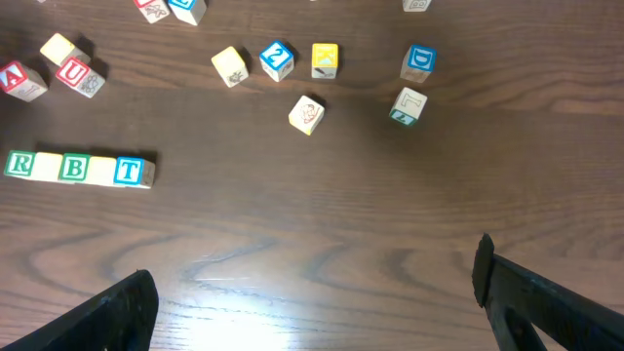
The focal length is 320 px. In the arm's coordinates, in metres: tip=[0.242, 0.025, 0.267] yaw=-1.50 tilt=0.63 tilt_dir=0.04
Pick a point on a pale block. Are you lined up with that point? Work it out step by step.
Pale block: pixel (306, 115)
Spot straight below the gripper: (304, 252)
Error right in the image: about 0.000 m
Error up in the image: about 0.153 m
Image right, in the arm's axes = (cos(yaw), sin(yaw)) = (cos(-1.50), sin(-1.50)) = (0.071, -0.997)
Image up, in the arm's axes = (-sin(yaw), cos(yaw)) = (0.997, 0.071)
Move = error right * image right + error up * image up = 0.000 * (0.071, -0.997) + 0.153 * (0.997, 0.071) = (0.153, 0.011) m
Goal = tip + move = (0.242, 0.025) + (0.153, 0.011) = (0.395, 0.036) m
Distance to move = sqrt(0.153^2 + 0.011^2) = 0.153 m
Lined up (within 0.02 m)? 0.153 >= 0.02, so no
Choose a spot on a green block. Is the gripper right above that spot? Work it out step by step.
Green block: pixel (20, 162)
Spot straight below the gripper: (304, 252)
Error right in the image: about -0.316 m
Error up in the image: about 0.095 m
Image right, in the arm's axes = (cos(yaw), sin(yaw)) = (cos(-1.50), sin(-1.50)) = (0.071, -0.997)
Image up, in the arm's axes = (-sin(yaw), cos(yaw)) = (0.997, 0.071)
Move = error right * image right + error up * image up = -0.316 * (0.071, -0.997) + 0.095 * (0.997, 0.071) = (0.072, 0.322) m
Goal = tip + move = (0.242, 0.025) + (0.072, 0.322) = (0.314, 0.347) m
Distance to move = sqrt(0.072^2 + 0.322^2) = 0.330 m
Lined up (within 0.02 m)? 0.330 >= 0.02, so no
